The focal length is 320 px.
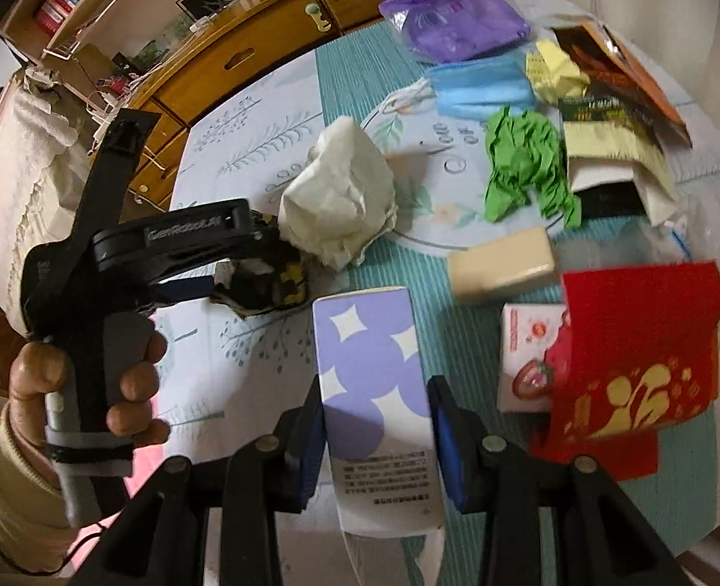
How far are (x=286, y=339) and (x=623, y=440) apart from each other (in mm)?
220

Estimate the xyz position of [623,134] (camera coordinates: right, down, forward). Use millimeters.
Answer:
(152, -96, 118)

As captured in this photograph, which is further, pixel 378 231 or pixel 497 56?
pixel 497 56

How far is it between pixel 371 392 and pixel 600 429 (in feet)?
0.333

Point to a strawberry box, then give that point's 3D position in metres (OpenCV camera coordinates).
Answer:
[527,354], at (0.076, 0.028, 0.126)

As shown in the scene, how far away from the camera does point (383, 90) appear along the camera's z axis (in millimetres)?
274

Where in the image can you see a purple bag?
[450,19]

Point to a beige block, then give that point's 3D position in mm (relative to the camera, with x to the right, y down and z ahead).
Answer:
(502, 264), at (70, -15, 145)

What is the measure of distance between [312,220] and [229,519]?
0.159m

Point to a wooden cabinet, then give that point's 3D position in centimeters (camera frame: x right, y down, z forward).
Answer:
[255, 55], at (-27.0, -58.9, 58.9)

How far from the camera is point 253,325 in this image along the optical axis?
0.798ft

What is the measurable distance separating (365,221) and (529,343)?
0.118 metres

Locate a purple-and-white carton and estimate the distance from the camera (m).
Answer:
(373, 385), 0.097 m

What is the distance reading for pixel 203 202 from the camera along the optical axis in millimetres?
332

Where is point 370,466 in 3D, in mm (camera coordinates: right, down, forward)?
(3, 54, 88)

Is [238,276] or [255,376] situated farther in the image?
[255,376]

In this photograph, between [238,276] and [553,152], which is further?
[238,276]

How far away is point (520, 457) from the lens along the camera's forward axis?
66mm

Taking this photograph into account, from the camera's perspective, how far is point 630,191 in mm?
133

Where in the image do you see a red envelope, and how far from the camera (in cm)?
(635,359), 9.0 cm

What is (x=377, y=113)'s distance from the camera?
0.265 m

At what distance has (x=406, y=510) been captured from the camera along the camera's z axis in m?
0.081

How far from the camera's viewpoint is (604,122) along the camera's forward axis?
0.131m
